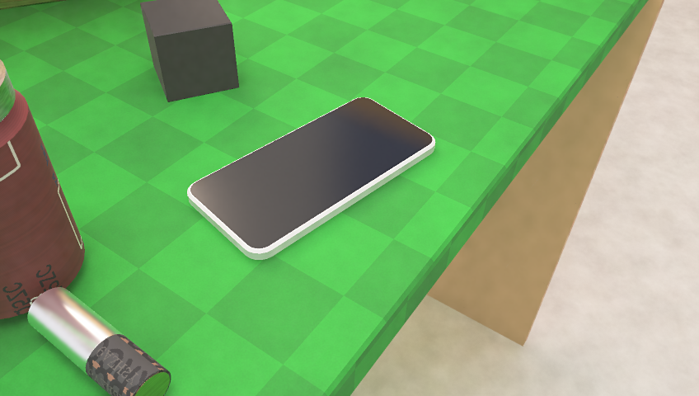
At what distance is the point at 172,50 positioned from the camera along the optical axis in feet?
1.281

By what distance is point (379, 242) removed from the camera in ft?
1.063

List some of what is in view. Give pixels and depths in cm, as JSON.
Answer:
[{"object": "battery", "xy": [96, 346], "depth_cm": 24.9}, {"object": "phone", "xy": [308, 176], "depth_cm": 35.0}]

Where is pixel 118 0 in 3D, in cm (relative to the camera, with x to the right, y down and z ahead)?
(-20.2, -17.2, 52.4)

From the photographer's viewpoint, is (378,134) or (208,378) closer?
(208,378)

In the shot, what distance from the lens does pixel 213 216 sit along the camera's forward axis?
12.77 inches

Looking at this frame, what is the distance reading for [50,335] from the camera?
0.849 feet

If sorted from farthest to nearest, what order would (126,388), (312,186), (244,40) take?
(244,40) > (312,186) > (126,388)

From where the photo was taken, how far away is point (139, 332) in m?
0.278

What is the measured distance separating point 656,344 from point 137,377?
109.5 centimetres

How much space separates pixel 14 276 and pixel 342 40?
309 millimetres

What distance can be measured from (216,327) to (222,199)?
7.9 cm

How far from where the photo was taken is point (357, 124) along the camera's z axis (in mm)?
387

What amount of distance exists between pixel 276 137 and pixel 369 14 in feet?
0.616

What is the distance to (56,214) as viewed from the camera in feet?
0.888

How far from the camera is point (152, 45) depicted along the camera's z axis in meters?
0.405

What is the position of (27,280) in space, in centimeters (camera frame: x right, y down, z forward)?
(-14.3, 3.7, 26.8)
